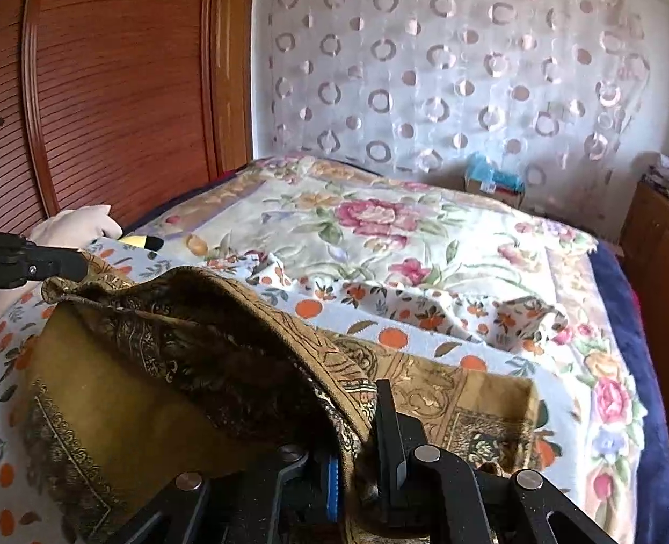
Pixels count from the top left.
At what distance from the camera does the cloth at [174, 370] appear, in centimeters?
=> about 15.8 centimeters
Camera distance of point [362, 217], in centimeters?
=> about 109.2 centimeters
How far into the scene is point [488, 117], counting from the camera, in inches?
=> about 61.3 inches
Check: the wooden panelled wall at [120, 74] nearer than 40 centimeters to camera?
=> no
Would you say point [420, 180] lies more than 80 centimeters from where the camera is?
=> yes
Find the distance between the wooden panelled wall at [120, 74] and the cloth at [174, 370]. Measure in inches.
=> about 40.0 inches
